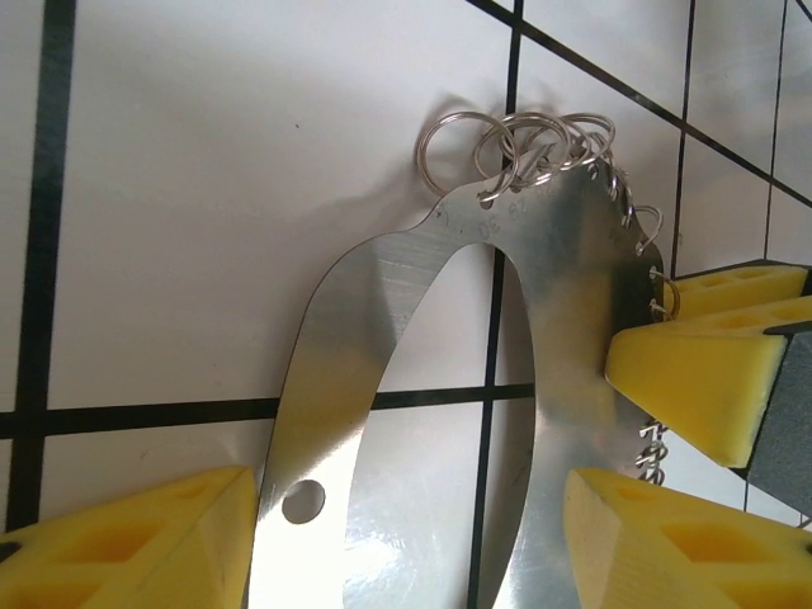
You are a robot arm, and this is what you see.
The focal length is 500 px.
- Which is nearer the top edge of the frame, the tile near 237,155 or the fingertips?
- The tile near 237,155 is closer to the top edge than the fingertips.
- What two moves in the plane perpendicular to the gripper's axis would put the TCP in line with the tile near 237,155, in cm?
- Move the gripper 3.2 centimetres left and 5.6 centimetres up.
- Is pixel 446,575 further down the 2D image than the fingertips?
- Yes.
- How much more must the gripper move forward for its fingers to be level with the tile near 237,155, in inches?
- Roughly 1.0 inches.
